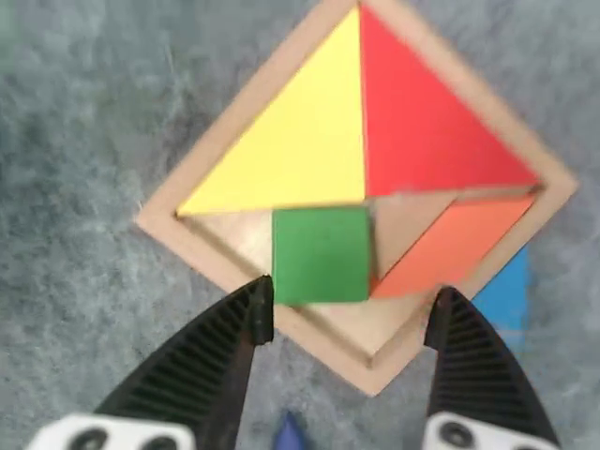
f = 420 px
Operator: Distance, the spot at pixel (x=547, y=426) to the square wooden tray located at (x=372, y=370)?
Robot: Approximately 10.1 cm.
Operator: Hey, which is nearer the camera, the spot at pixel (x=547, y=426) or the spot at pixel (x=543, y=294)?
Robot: The spot at pixel (x=547, y=426).
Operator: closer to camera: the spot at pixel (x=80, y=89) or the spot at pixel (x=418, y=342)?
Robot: The spot at pixel (x=80, y=89).
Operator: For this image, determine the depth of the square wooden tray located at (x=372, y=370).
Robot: Approximately 17.5 cm.
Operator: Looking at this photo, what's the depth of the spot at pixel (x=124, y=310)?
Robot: Approximately 16.7 cm.
